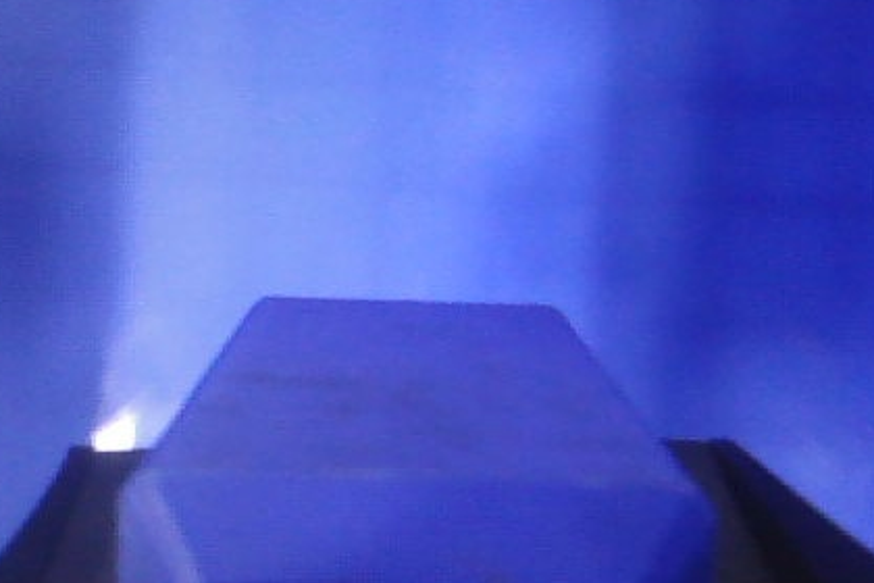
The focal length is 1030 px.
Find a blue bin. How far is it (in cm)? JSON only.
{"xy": [408, 534], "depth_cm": 7.0}
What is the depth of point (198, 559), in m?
0.068
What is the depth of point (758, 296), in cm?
23.9
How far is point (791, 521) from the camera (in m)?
0.090
